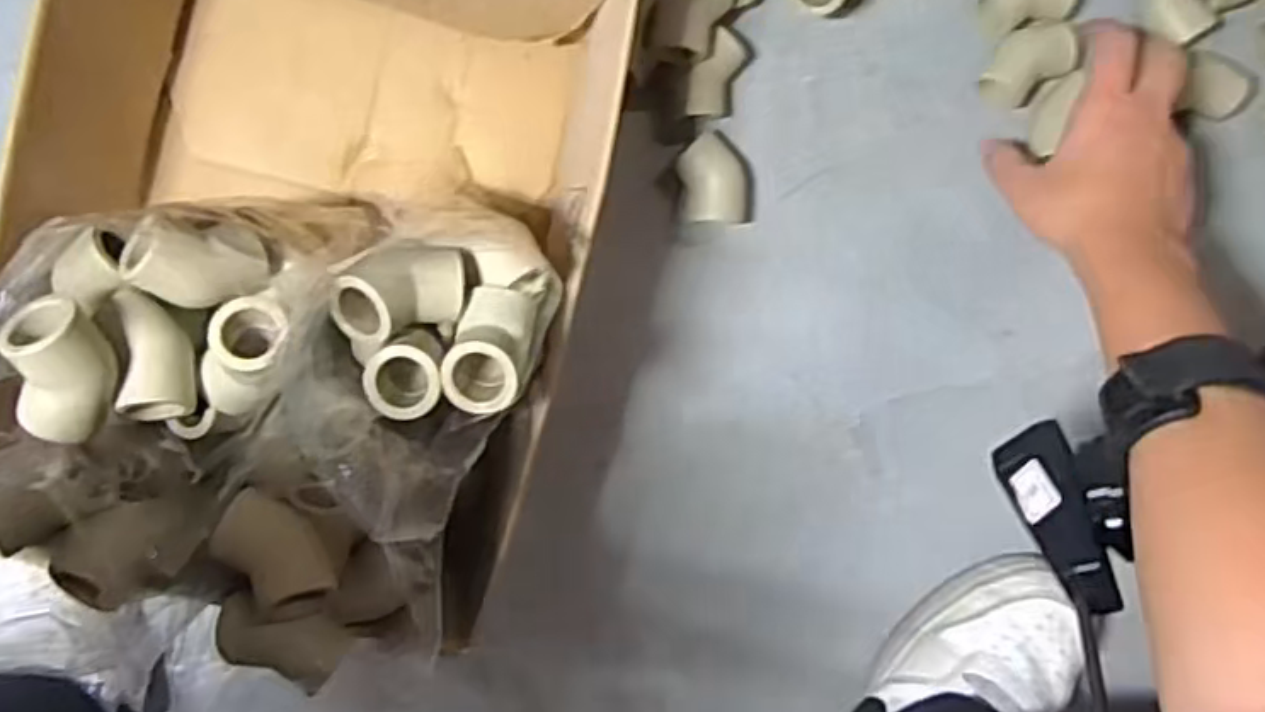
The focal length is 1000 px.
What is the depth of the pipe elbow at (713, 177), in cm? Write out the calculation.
Edge pixels: (713, 129), (713, 225)
Real span ≈ 5.0 cm
Span in the image = 225 - 129 = 96 px
Distance from the camera = focal length × real span / span in the image = 1000 × 5.0 / 96 = 52.1 cm
